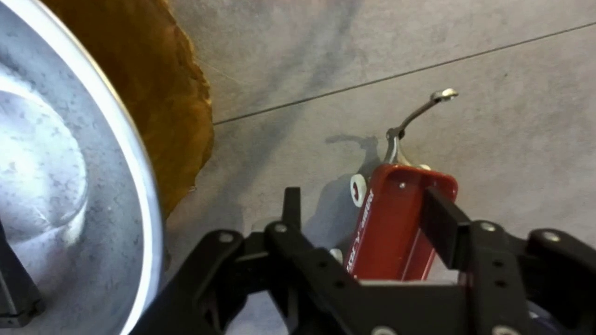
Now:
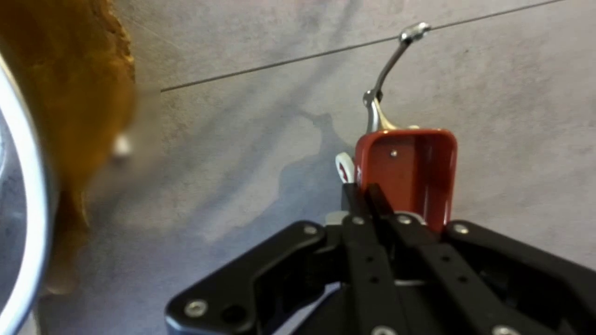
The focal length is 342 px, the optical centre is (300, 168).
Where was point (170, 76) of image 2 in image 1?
[230, 108]
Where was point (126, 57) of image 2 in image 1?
[206, 101]
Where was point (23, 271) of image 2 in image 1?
[136, 301]
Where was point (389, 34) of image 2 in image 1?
[433, 62]
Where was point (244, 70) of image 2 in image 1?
[297, 100]
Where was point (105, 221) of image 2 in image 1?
[170, 242]
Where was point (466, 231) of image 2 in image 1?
on the gripper
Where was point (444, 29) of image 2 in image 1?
[484, 55]
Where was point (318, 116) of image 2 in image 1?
[365, 139]
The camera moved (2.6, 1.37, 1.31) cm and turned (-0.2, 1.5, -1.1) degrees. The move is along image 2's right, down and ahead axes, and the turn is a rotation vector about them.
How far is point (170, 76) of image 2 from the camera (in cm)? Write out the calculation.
Same point in image 1: (230, 108)
Lens distortion: small
With the camera's turn undone = (230, 108) rotated by (0.2, -1.5, 1.1) degrees = (222, 105)
Shift in x = 222 - 170 = 52 px
Pixels from centre = 222 - 300 = -78 px
Depth = (focal length × move right - pixels from centre × move ahead) / shift = (342 × 2.6 - (-78) × 1.31) / 52 = (889.2 - (-102.18)) / 52 = 991.38 / 52 = 19.1 cm
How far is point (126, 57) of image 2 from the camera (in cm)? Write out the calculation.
Same point in image 1: (206, 101)
Lens distortion: small
With the camera's turn undone = (206, 101) rotated by (0.2, -1.5, 1.1) degrees = (198, 97)
Shift in x = 198 - 126 = 72 px
Pixels from centre = 198 - 300 = -102 px
Depth = (focal length × move right - pixels from centre × move ahead) / shift = (342 × 2.6 - (-102) × 1.31) / 72 = (889.2 - (-133.62)) / 72 = 1022.82 / 72 = 14.2 cm
